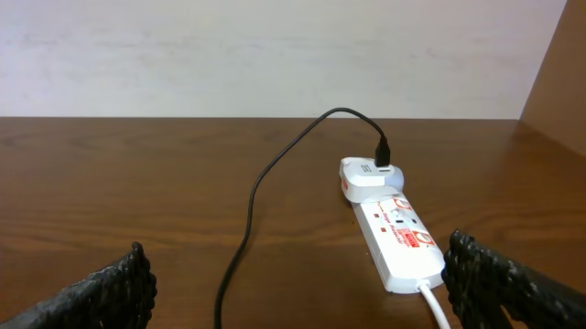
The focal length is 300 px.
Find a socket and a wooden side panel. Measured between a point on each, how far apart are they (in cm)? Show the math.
Socket: pixel (395, 239), depth ≈ 29.5 cm
Wooden side panel: pixel (558, 74), depth ≈ 55.5 cm
Gap across the image ≈ 47.0 cm
Depth gap = 55.5 − 29.5 = 26.0 cm
Straight-line distance = √(gap across the image² + depth gap²) = √(47.0² + 26.0²) = 53.7 cm
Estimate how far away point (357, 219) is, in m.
0.357
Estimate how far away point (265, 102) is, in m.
0.602
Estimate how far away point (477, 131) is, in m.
0.593
